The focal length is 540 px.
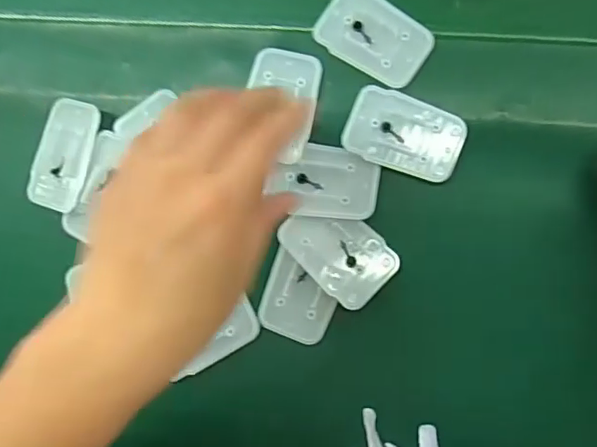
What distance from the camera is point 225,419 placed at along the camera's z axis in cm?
42.3

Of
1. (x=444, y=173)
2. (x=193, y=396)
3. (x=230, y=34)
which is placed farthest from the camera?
(x=193, y=396)

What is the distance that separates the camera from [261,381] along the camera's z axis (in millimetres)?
437

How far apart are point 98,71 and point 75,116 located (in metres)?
0.03

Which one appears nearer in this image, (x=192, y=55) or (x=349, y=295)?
(x=349, y=295)

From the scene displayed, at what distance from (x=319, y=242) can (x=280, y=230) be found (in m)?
0.03

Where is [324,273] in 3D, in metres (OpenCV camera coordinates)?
(0.017, 0.030, 0.332)

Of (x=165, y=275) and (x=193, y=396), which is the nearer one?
(x=165, y=275)

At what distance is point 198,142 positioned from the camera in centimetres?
24.2

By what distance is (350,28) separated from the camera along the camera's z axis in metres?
0.33

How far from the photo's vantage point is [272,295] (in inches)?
13.57

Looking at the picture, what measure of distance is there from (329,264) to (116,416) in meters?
0.14

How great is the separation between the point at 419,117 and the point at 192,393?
258 mm

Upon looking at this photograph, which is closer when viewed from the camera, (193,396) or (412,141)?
(412,141)

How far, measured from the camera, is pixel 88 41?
37.6 centimetres

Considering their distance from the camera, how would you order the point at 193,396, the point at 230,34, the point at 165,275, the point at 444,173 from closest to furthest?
the point at 165,275, the point at 444,173, the point at 230,34, the point at 193,396

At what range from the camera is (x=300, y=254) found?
0.34 meters

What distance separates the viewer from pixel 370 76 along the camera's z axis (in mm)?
331

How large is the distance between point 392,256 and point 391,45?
13.0 centimetres

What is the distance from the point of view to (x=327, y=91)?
1.099 feet

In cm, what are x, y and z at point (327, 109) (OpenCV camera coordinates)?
(1.9, -7.1, 33.5)

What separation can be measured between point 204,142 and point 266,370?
24.9 centimetres

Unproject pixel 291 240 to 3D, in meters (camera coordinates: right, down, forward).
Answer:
(-0.003, 0.010, 0.337)
